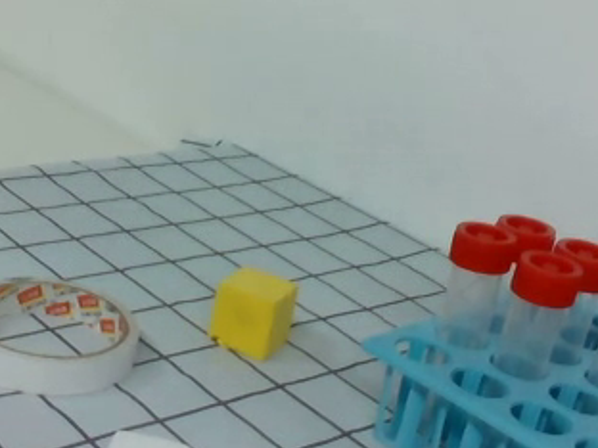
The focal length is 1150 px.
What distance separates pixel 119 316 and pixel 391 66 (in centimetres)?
33.5

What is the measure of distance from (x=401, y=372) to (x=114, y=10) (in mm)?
607

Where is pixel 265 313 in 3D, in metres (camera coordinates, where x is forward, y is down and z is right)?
(0.610, 0.047, -0.018)

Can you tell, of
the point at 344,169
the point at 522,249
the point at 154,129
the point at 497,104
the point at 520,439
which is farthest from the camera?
the point at 154,129

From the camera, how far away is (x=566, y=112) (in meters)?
0.756

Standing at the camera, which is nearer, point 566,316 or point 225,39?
point 566,316

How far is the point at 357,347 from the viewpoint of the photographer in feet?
2.171

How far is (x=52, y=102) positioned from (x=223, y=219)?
0.352 metres

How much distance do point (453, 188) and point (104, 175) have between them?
0.248m

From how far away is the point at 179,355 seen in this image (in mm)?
606

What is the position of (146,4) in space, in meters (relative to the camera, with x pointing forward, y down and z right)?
(1.014, -0.194, -0.134)

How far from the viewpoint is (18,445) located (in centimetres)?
49.6

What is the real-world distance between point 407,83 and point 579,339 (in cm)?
31.3

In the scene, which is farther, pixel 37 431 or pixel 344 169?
pixel 344 169

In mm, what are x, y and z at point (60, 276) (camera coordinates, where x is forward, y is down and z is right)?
(657, 30, -137)

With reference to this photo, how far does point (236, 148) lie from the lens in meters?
0.958

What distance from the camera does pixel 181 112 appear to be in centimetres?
100.9

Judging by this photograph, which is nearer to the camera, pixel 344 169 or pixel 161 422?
pixel 161 422

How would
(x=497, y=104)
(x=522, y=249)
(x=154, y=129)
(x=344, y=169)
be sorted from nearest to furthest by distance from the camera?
(x=522, y=249), (x=497, y=104), (x=344, y=169), (x=154, y=129)

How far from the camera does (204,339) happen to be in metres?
0.629

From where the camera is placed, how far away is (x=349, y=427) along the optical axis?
57.7 centimetres

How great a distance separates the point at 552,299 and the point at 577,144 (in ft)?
0.795

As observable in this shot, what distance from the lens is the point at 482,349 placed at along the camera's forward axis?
1.875 ft
